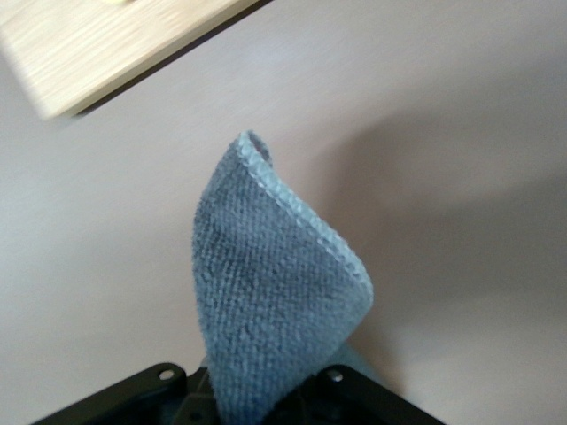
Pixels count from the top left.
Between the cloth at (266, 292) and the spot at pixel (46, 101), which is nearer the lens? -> the cloth at (266, 292)
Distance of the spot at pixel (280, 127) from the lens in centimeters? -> 19 centimeters
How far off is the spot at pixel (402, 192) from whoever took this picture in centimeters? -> 18 centimeters
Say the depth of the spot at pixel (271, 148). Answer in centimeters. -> 19 centimeters
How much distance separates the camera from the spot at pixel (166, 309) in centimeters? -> 24 centimeters
